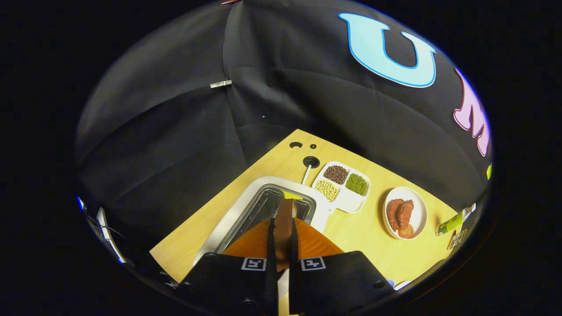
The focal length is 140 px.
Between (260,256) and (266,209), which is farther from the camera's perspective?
(266,209)

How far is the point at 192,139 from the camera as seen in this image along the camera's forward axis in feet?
1.828

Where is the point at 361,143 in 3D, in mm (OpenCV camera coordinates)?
(293, -89, 496)

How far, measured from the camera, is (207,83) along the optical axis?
46.7 cm

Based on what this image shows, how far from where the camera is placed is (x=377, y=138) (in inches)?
17.32

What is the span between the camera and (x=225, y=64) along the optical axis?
46.1 cm

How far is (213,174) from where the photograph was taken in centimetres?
75.2

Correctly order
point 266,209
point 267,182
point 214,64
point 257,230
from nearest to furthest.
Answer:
point 257,230 → point 266,209 → point 267,182 → point 214,64

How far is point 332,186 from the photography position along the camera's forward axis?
0.368 metres

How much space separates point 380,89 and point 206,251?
0.581 meters

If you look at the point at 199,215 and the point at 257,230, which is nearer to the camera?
the point at 257,230

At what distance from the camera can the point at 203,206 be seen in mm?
322

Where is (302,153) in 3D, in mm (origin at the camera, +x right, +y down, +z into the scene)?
(60, -39, 482)

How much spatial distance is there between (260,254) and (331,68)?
53.7cm

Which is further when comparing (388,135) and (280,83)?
(280,83)

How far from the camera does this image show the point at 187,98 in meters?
0.433

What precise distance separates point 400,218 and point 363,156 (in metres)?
0.326

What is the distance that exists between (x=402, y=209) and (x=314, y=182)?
28.6cm

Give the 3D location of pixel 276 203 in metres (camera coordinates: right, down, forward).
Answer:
(-0.011, 0.062, 0.191)

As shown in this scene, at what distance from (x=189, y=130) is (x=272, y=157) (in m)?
0.416

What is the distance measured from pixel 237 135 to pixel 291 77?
47.7 cm

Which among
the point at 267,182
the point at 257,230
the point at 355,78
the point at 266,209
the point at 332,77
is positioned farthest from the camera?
the point at 332,77

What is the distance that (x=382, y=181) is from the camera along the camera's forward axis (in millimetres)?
400
